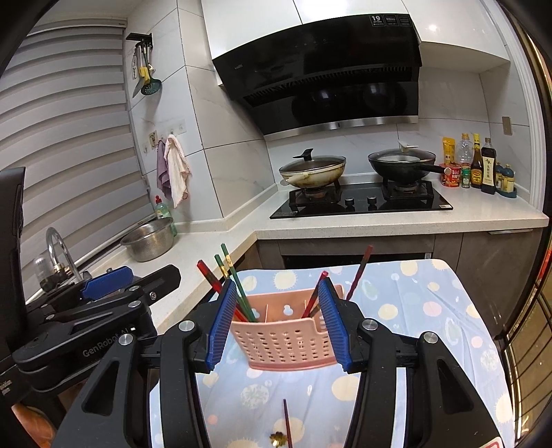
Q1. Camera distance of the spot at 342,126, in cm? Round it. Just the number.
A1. 102

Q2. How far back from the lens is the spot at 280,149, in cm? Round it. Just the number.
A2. 126

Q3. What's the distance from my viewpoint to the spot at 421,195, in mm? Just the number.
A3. 744

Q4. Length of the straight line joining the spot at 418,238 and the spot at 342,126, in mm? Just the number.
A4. 720

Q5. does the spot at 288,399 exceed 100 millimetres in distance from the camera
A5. yes

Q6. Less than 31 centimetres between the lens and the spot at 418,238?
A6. no

